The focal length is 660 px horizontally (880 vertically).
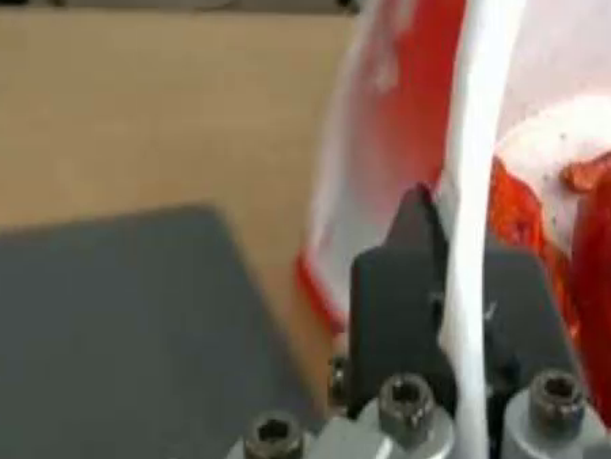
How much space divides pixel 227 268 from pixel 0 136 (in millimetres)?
199

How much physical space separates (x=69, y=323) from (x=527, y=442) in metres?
0.412

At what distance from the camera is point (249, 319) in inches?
20.05

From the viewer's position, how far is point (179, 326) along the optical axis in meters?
0.485

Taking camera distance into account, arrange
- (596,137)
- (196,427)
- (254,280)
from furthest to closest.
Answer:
(254,280)
(196,427)
(596,137)

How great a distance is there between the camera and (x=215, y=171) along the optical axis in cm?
61.8

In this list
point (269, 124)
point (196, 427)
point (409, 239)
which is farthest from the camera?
point (269, 124)

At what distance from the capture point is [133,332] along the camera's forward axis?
0.470 metres

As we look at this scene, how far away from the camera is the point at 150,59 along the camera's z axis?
0.706 metres

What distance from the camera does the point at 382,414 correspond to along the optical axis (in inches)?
3.79

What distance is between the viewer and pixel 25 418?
1.332 ft

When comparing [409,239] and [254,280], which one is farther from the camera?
[254,280]

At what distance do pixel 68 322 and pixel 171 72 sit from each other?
29.6 centimetres

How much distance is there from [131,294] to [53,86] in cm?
21.2

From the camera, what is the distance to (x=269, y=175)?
641mm

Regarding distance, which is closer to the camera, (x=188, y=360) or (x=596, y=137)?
(x=596, y=137)

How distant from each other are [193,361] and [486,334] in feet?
1.237

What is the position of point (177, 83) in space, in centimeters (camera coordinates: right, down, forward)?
(-12.9, -11.2, 69.4)

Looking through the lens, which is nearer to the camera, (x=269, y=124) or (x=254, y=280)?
(x=254, y=280)

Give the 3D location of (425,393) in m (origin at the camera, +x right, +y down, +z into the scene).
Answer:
(0.018, 0.018, 0.097)

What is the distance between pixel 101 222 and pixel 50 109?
12.1 centimetres

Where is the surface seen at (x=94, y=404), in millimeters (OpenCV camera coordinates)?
(-130, 81, 425)

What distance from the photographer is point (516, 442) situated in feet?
0.303
